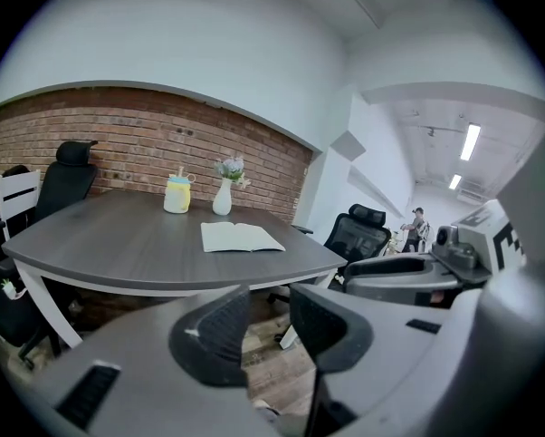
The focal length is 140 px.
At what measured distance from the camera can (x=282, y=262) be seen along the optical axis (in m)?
0.435

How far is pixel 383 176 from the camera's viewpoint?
6.539ft

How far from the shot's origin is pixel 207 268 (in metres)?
0.302

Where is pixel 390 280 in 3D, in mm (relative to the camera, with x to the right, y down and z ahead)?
(102, 53, 90)

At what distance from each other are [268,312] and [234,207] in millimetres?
915

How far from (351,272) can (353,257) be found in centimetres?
110.7

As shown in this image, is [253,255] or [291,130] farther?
[291,130]

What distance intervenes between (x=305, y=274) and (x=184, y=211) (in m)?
0.597

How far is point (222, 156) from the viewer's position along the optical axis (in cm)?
90.7

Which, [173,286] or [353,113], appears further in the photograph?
[353,113]

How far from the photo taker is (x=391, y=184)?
2324 mm

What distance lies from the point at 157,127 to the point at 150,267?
3.056 ft

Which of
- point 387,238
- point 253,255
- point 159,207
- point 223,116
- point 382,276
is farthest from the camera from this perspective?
point 387,238

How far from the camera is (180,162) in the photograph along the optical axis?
78.1 centimetres

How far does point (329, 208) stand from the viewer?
1.362 m

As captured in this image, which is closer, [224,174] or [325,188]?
[224,174]

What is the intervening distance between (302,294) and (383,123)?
288.4cm

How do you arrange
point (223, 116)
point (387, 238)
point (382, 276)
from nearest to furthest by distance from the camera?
point (382, 276)
point (223, 116)
point (387, 238)

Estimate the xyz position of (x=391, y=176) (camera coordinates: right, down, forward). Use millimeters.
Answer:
(2435, -870, 2227)

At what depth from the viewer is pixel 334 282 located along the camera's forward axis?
0.927 meters

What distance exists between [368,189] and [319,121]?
1.725 metres

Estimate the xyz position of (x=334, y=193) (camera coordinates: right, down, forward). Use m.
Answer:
(0.640, -0.259, 1.334)

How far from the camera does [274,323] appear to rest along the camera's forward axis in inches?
36.52
